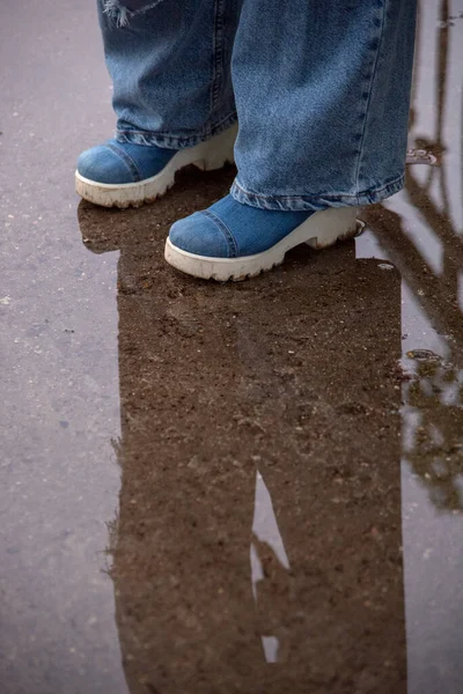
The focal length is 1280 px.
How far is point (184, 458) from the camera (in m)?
1.398
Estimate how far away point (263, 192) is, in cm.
163.3
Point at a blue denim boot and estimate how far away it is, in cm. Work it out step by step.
Pixel: (249, 237)
Edge pixels: (166, 251), (355, 221)
Apparent size = √((355 − 166)² + (251 − 221)²) = 191 px
Real size ≈ 24.7 cm
Distance = focal length × real size ÷ apparent size = 1280 × 24.7 ÷ 191 = 165.5 cm
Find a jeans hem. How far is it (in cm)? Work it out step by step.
Pixel: (316, 199)
Edge pixels: (237, 201), (402, 187)
Apparent size = √((402 − 237)² + (201 − 187)²) = 166 px
Real size ≈ 21.2 cm
Distance = focal length × real size ÷ apparent size = 1280 × 21.2 ÷ 166 = 163.5 cm
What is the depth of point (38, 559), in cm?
131.2
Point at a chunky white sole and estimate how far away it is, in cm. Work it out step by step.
Pixel: (274, 256)
Edge pixels: (179, 270), (358, 223)
Apparent size = √((358 − 179)² + (270 − 223)²) = 185 px
Real size ≈ 24.1 cm
Distance = focal length × real size ÷ apparent size = 1280 × 24.1 ÷ 185 = 166.7 cm
